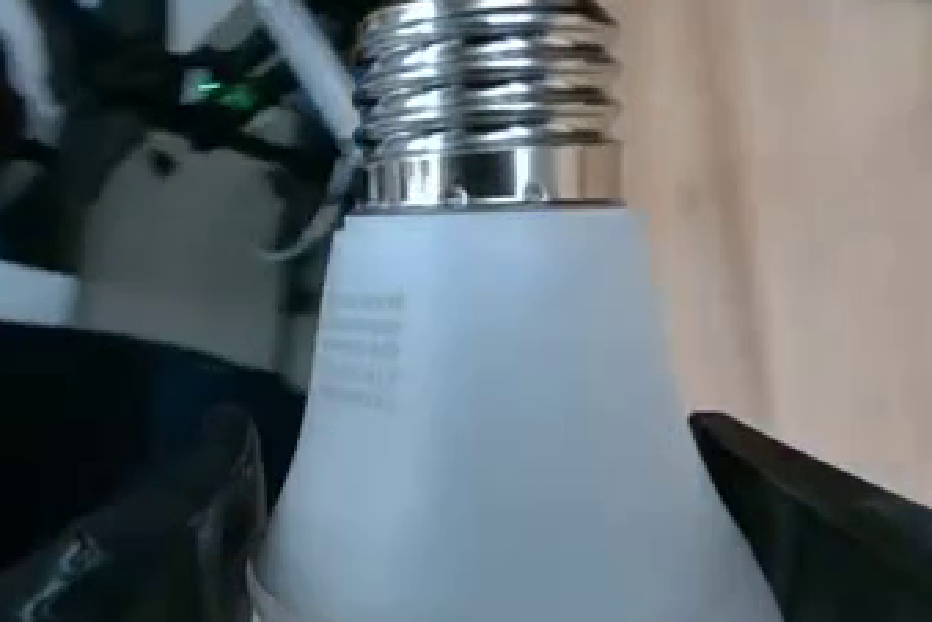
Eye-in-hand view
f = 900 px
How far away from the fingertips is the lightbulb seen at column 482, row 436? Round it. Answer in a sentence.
The Euclidean distance from the gripper fingertips to the lightbulb seen at column 482, row 436 is 3 centimeters.

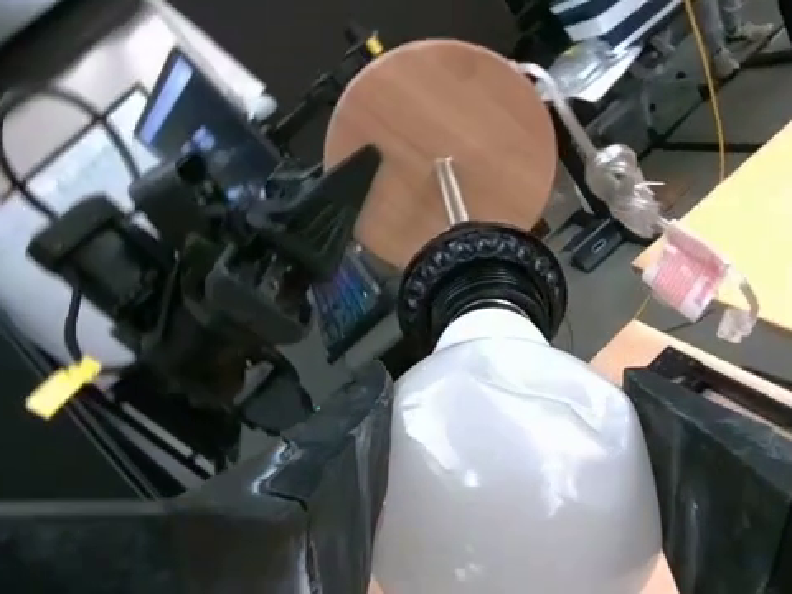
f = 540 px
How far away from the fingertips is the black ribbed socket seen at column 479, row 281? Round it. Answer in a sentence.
The Euclidean distance from the gripper fingertips to the black ribbed socket seen at column 479, row 281 is 5 centimeters.

